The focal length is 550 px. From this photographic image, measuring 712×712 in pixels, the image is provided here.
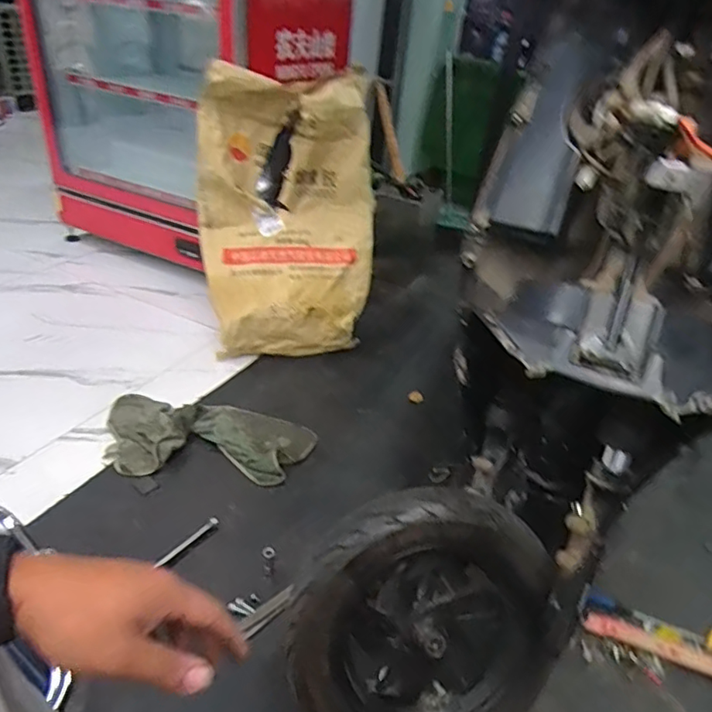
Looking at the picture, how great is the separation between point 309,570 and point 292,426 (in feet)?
1.976

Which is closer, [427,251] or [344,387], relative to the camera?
[344,387]

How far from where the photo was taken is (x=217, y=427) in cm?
126.9

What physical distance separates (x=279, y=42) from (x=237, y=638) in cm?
169.7

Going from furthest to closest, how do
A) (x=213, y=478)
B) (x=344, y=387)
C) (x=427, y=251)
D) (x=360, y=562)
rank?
(x=427, y=251)
(x=344, y=387)
(x=213, y=478)
(x=360, y=562)

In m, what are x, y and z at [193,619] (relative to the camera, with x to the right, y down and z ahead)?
(-0.116, 0.188, 0.395)

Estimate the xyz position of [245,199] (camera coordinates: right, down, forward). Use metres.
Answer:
(-0.306, -0.436, 1.542)

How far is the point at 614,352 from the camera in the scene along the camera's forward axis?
621mm

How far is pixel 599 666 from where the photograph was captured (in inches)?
36.59

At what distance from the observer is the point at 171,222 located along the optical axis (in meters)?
1.862

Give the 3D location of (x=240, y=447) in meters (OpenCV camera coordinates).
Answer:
(-0.259, 0.205, 1.242)

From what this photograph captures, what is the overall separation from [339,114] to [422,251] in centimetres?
63.4

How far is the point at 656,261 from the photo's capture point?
2.443 feet

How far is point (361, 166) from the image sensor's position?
1.695m

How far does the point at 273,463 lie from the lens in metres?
1.223

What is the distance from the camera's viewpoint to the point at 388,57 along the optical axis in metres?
2.393

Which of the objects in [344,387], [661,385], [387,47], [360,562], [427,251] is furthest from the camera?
[387,47]

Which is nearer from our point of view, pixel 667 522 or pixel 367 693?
pixel 367 693

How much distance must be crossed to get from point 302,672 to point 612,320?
58.3 centimetres

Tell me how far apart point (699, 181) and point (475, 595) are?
58.4 centimetres

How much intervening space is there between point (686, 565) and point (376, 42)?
94.96 inches

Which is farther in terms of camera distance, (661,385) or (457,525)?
(457,525)

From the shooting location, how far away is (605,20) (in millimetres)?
728
